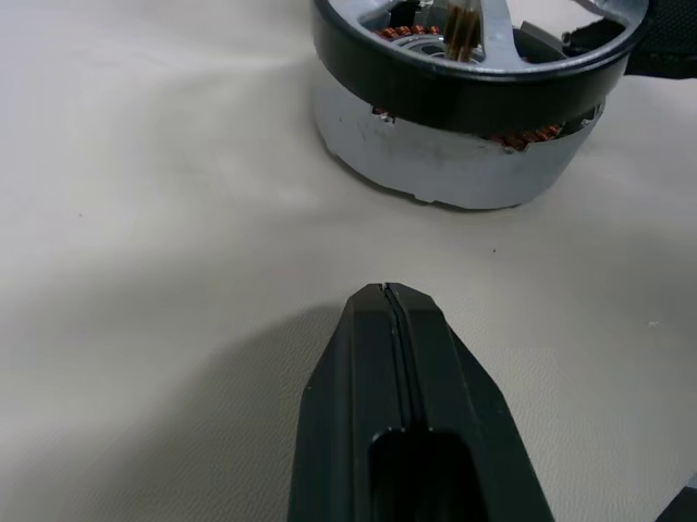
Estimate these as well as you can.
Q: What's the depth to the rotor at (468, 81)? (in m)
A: 0.094 meters
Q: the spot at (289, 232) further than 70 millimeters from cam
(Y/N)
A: Y
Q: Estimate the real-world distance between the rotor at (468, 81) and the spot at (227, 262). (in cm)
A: 7.2 centimeters
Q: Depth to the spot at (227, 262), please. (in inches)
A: 4.4 inches
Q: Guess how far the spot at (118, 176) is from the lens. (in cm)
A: 12.4 centimeters
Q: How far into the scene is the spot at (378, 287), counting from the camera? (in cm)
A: 9.7 centimeters
